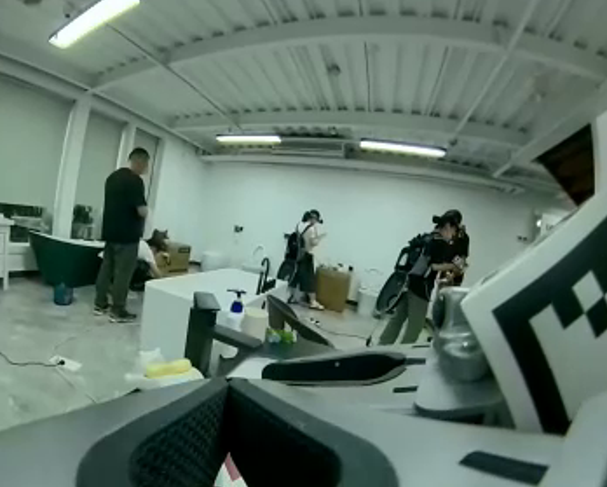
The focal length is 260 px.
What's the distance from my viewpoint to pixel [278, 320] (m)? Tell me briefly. Looks like 1.60 meters.
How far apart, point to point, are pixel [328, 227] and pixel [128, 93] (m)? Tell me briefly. Straight line: 3.97 meters.
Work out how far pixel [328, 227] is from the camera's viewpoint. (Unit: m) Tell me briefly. About 4.72 meters.
